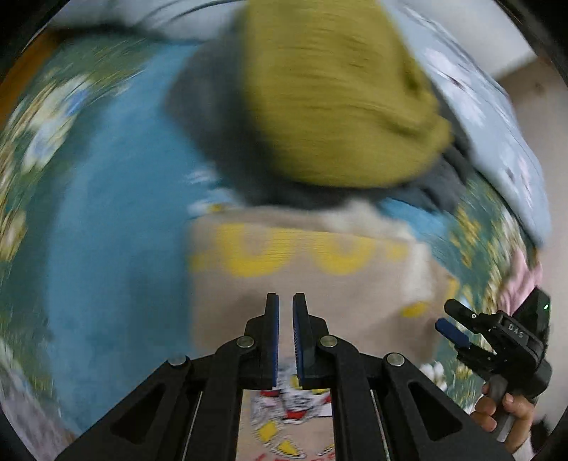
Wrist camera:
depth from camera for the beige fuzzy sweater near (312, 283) 8.1 inches.
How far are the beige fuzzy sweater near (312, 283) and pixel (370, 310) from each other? 3.0 inches.
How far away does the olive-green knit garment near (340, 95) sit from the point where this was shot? 6.1 inches.
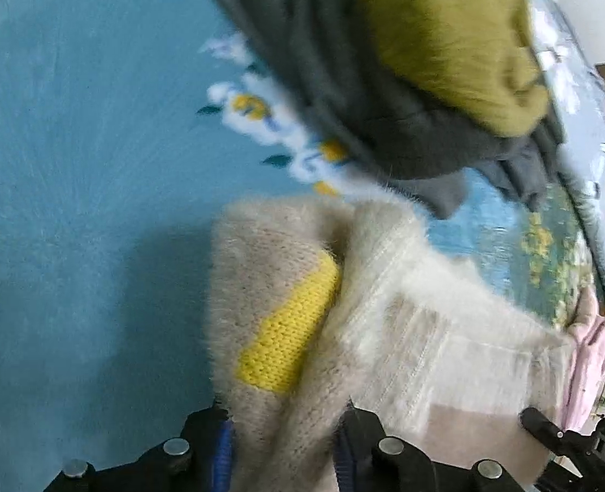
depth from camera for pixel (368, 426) 3.4 inches.
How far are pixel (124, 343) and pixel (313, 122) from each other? 7.7 inches.
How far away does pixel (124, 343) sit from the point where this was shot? 6.7 inches.
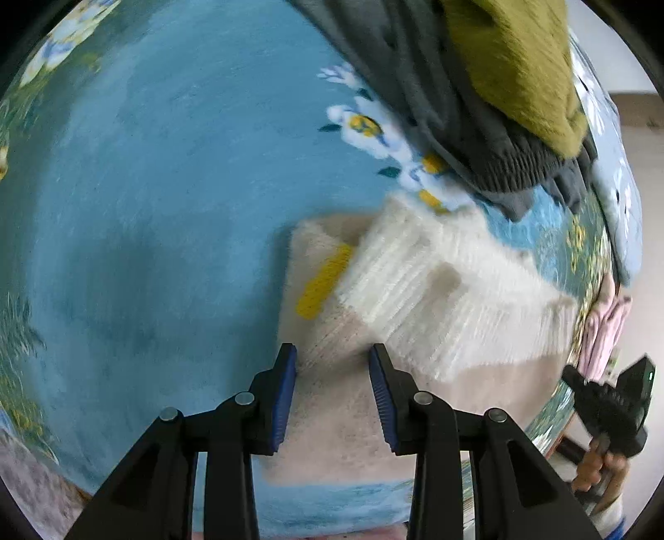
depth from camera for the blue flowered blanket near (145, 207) 5.3 inches.
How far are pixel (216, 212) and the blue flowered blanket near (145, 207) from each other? 2.1 inches.
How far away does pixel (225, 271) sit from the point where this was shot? 6.2 inches.
